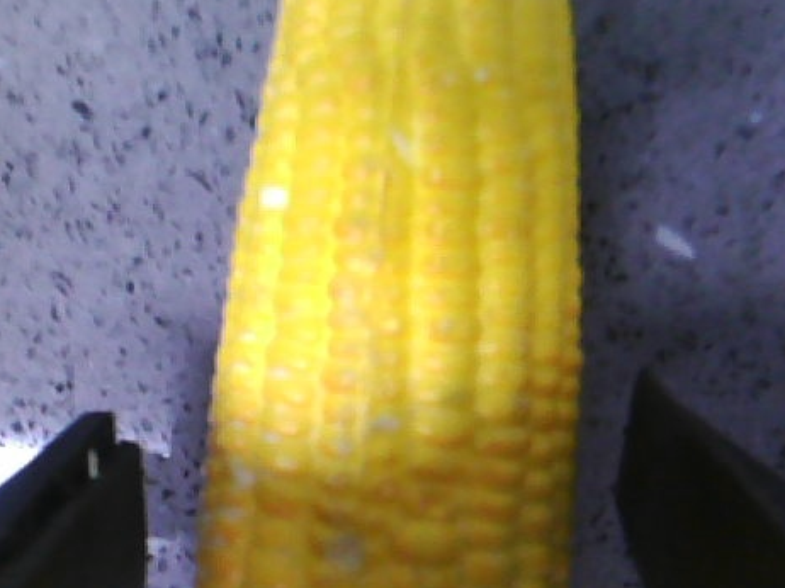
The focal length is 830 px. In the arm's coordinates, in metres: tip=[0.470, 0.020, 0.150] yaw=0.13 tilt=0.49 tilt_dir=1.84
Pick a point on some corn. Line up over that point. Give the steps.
Corn: pixel (386, 529)
Where the gripper would land: (381, 468)
Offset right in the picture ≈ 0.002 m
Offset up in the picture ≈ -0.004 m
Picture right, in the arm's axes = (cos(yaw), sin(yaw)) = (cos(0.13), sin(0.13)) = (0.992, 0.130)
Picture up, in the arm's axes = (-sin(yaw), cos(yaw)) = (-0.130, 0.992)
Move = offset right × picture right + offset up × picture up = 0.002 × (0.992, 0.130) + (-0.004) × (-0.130, 0.992) = (0.003, -0.004) m
Goal = tip + move = (0.470, 0.020) + (0.003, -0.004) = (0.473, 0.016) m
Distance to move = √(0.003² + (-0.004)²) = 0.005 m
Lined up already (within 0.02 m)? 0.005 < 0.02, so yes
